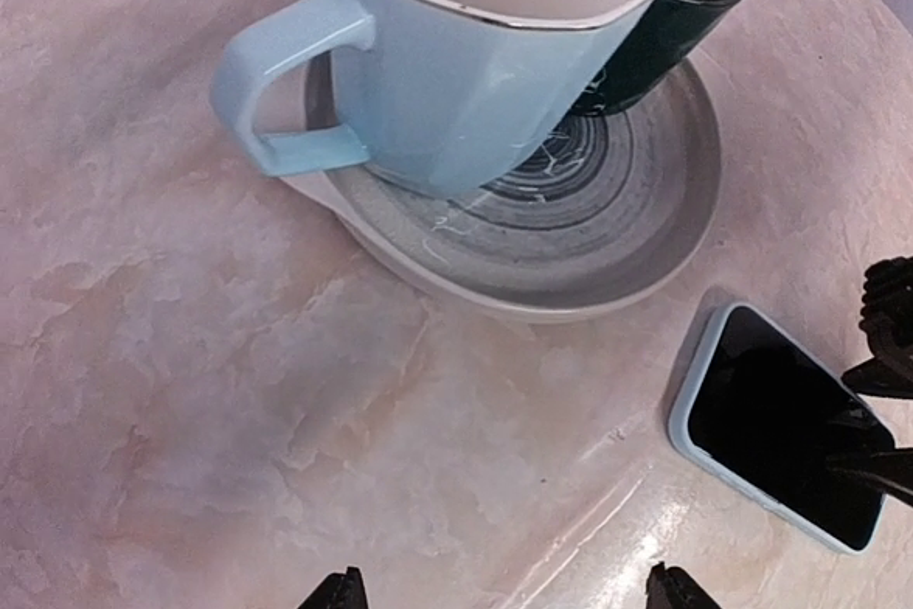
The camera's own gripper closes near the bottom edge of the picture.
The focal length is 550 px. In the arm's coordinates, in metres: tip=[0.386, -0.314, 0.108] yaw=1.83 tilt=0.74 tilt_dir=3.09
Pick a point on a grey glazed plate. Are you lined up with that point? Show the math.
Grey glazed plate: pixel (575, 236)
Going straight down, the gripper lands at: (431, 533)
Offset right in the image ≈ 0.056 m
Offset up in the image ≈ 0.113 m
Image right, in the arm's axes = (cos(yaw), sin(yaw)) = (cos(1.83), sin(1.83)) = (-0.256, 0.967)
Image up, in the arm's axes = (-sin(yaw), cos(yaw)) = (-0.967, -0.256)
Move = offset right * image right + offset up * image up = 0.056 * (-0.256, 0.967) + 0.113 * (-0.967, -0.256) = (-0.124, 0.025) m
Target = tip + move = (0.386, -0.314) + (-0.124, 0.025) = (0.262, -0.289) m
Distance to move = sqrt((-0.124)^2 + 0.025^2) = 0.126 m
Lined up (within 0.02 m)? 0.126 >= 0.02, so no
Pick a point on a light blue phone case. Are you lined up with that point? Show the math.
Light blue phone case: pixel (716, 325)
Going straight down, the gripper lands at: (431, 533)
Offset right in the image ≈ 0.128 m
Offset up in the image ≈ 0.082 m
Image right, in the arm's axes = (cos(yaw), sin(yaw)) = (cos(1.83), sin(1.83)) = (-0.256, 0.967)
Image up, in the arm's axes = (-sin(yaw), cos(yaw)) = (-0.967, -0.256)
Move = offset right * image right + offset up * image up = 0.128 * (-0.256, 0.967) + 0.082 * (-0.967, -0.256) = (-0.112, 0.103) m
Target = tip + move = (0.386, -0.314) + (-0.112, 0.103) = (0.274, -0.211) m
Distance to move = sqrt((-0.112)^2 + 0.103^2) = 0.152 m
Lined up (within 0.02 m)? 0.152 >= 0.02, so no
